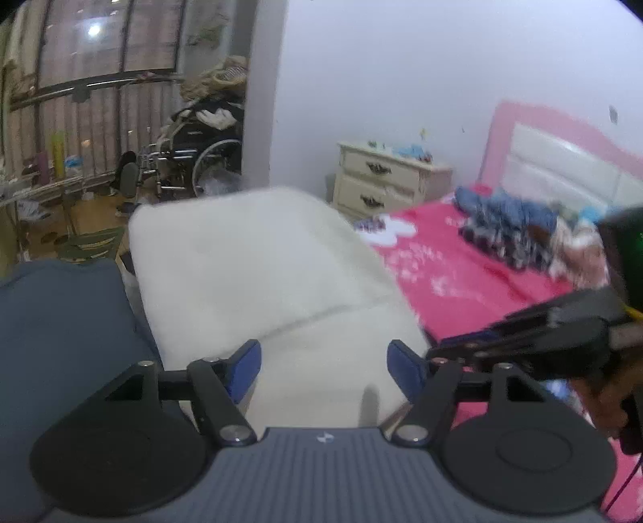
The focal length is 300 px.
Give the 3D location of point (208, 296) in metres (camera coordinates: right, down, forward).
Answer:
(-0.076, 0.012, 0.185)

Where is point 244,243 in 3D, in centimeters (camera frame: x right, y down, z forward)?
(-6.4, -2.7, 23.4)

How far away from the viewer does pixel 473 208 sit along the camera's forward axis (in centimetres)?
82.0

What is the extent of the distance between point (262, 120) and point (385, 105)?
765mm

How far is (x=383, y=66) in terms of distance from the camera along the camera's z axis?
4.897ft

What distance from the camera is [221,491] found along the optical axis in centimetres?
4.2

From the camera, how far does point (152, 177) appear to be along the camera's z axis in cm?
159.6

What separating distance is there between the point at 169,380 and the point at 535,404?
0.357ft

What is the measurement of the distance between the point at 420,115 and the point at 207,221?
1685mm

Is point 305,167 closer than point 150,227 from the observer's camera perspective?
No

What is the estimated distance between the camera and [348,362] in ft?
0.596

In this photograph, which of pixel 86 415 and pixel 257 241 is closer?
pixel 86 415

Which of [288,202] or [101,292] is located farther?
[288,202]

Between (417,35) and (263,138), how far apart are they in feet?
3.652

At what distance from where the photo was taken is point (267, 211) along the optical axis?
11.21 inches

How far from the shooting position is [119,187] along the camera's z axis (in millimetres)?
1511

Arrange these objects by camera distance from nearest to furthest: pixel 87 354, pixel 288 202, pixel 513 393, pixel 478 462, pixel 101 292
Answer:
pixel 478 462
pixel 513 393
pixel 87 354
pixel 101 292
pixel 288 202

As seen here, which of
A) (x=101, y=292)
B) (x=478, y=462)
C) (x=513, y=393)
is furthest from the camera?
(x=101, y=292)

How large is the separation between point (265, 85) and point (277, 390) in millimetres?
1543

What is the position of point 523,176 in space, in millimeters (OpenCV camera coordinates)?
(966, -493, 1181)

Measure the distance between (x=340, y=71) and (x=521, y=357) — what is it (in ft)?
5.729

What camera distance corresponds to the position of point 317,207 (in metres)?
0.331

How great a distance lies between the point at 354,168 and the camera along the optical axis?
59.16 inches
